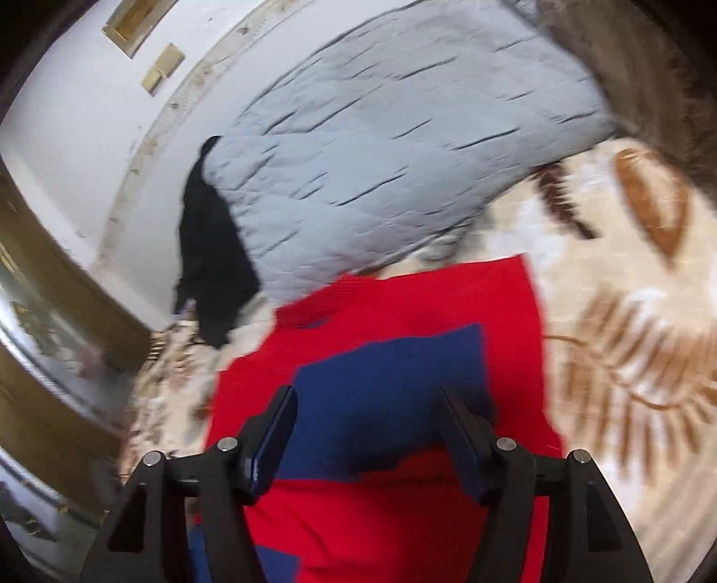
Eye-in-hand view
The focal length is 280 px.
Estimate the distance that separates the spot at pixel (x=542, y=518) and the spot at pixel (x=439, y=148).
1) 0.32 metres 2) 0.58 metres 3) 1.04 metres
1

Where along the depth axis is the spot at pixel (x=542, y=518), counting from the camera?
1) 0.10 metres 2) 0.05 metres
1

What's the depth of the spot at pixel (x=439, y=148) in this frame?
1) 0.82 metres 2) 0.13 metres 3) 0.24 metres 4) 0.44 metres
3

